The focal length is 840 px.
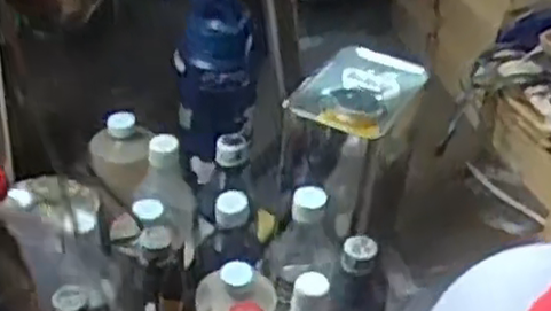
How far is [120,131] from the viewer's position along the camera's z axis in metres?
0.919

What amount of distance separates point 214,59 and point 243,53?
0.143 feet

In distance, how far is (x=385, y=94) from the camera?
88.7 centimetres

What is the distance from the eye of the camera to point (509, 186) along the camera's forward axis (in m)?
1.167

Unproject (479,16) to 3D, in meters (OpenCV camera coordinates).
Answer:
(0.293, -0.199, 1.218)

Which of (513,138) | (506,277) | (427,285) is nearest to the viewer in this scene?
(506,277)

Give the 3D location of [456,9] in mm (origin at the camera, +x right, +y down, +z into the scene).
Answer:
(255, -205, 1196)

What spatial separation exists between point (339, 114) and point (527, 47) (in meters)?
0.412

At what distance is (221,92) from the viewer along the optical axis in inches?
36.15

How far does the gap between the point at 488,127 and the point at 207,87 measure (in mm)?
420

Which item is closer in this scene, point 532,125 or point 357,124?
point 357,124

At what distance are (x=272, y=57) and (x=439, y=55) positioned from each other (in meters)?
0.315

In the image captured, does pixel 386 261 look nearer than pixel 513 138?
Yes

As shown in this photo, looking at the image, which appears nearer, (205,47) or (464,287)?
(464,287)

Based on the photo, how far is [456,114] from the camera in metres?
1.108

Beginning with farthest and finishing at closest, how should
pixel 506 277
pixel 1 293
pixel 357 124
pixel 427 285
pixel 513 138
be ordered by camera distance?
pixel 513 138, pixel 427 285, pixel 357 124, pixel 1 293, pixel 506 277

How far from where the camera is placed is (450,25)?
4.002 ft

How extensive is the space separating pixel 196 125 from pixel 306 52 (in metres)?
0.466

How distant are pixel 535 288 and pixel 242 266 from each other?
1.284 ft

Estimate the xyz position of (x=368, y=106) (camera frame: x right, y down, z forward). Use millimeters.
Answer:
(93, -49, 849)

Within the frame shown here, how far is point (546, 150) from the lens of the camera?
991mm

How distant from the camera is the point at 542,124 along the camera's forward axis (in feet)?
3.271

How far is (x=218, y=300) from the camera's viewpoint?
28.92 inches
